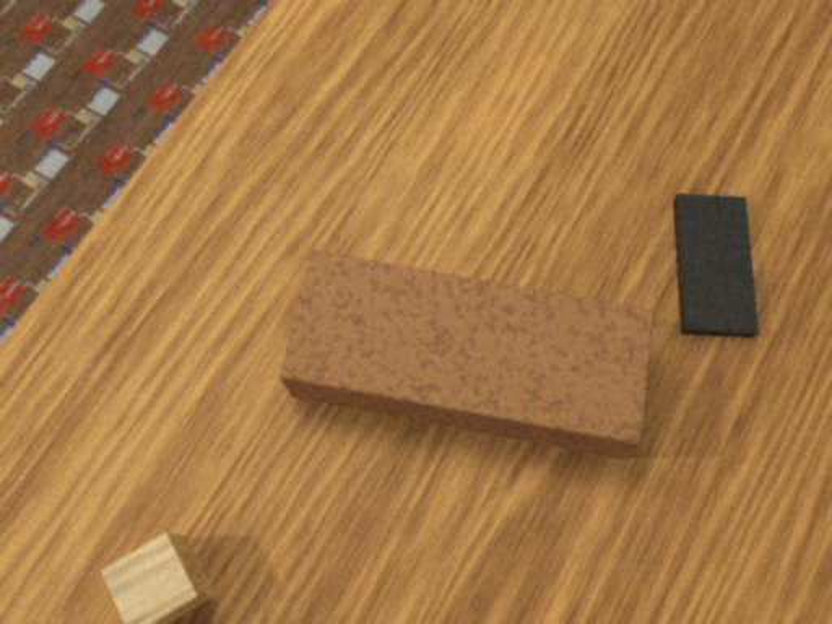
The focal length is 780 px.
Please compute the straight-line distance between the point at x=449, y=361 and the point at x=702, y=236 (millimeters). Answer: 151 millimeters.
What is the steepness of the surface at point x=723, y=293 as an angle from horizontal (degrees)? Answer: 0°.
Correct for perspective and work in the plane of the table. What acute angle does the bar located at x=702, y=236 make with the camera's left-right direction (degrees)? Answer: 87°.
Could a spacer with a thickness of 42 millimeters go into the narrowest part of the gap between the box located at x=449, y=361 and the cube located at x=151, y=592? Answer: Yes.
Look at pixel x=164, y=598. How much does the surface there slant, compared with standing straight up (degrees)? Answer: 90°.
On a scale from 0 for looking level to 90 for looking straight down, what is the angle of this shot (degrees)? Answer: 71°.
